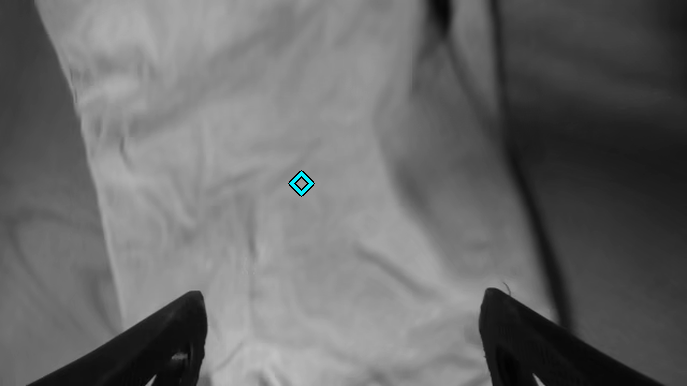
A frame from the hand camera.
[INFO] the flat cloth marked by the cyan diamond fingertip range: 0.129m.
